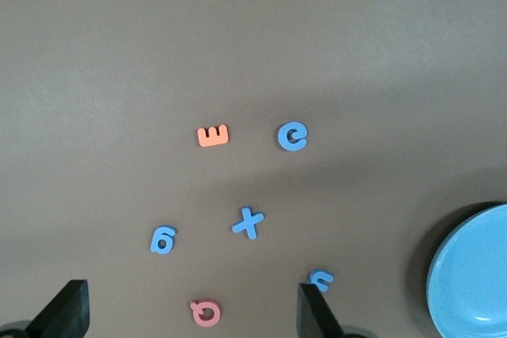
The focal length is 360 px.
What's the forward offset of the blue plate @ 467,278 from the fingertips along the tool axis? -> about 25.5 cm
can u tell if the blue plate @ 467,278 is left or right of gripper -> right
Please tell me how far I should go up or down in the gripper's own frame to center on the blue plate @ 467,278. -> 9.7 cm down
